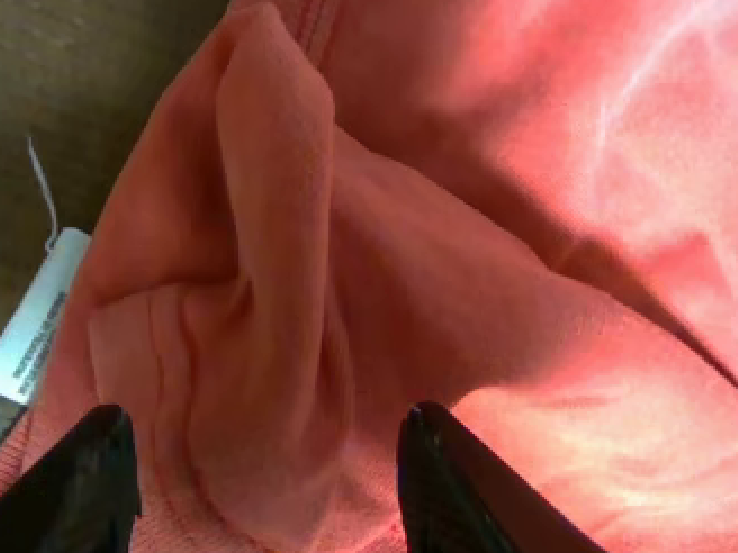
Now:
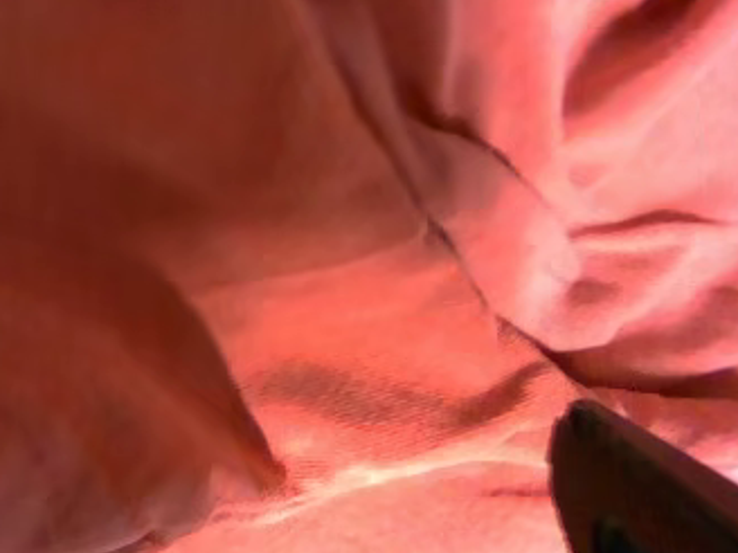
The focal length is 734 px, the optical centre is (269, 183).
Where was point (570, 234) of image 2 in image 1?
out of view
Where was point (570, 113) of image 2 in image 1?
out of view
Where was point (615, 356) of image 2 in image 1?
out of view
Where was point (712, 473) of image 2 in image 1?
on the gripper
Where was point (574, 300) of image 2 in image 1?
out of view
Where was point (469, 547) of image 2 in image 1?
out of view
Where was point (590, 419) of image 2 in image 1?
on the gripper
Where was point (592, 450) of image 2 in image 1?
on the gripper
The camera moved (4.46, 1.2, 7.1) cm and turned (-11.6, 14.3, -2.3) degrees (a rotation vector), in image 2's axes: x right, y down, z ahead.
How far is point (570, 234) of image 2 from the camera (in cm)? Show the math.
In image 1: out of view, so can't triangulate
Depth by eye ~ 15.8 cm
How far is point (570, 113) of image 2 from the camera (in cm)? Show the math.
In image 1: out of view, so can't triangulate
Depth by eye ~ 14.8 cm
